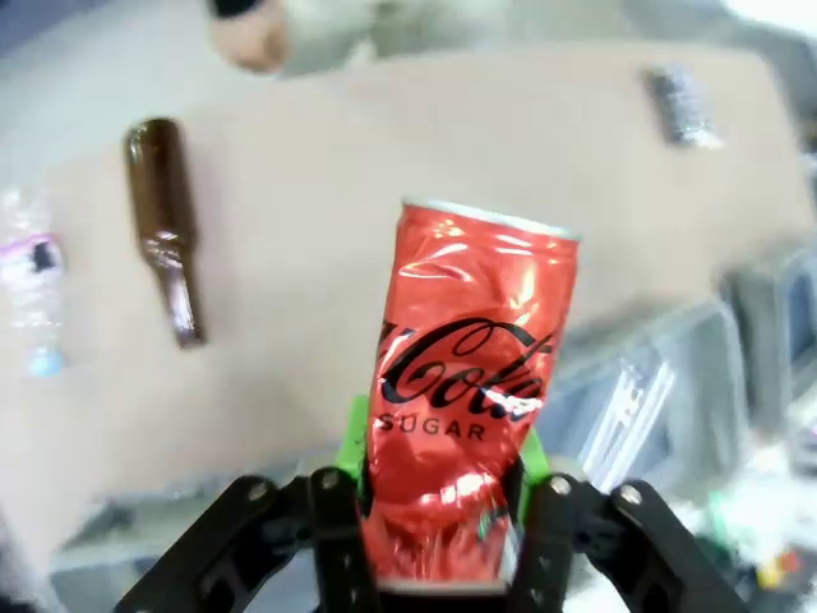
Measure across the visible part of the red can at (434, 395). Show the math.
Physical size ≈ 4.4 cm
Edge pixels: (373, 385), (539, 412)
Size in the image = √((539 - 373)² + (412 - 385)²) = 168 px
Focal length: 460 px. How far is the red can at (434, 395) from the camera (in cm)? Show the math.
Depth = focal length × physical size / size in the image = 460 × 4.4 / 168 = 12.0 cm
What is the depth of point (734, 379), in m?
0.375
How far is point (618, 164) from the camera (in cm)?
45.8
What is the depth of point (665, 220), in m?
0.471
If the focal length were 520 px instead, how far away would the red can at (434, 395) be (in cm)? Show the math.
Depth = focal length × physical size / size in the image = 520 × 4.4 / 168 = 13.6 cm
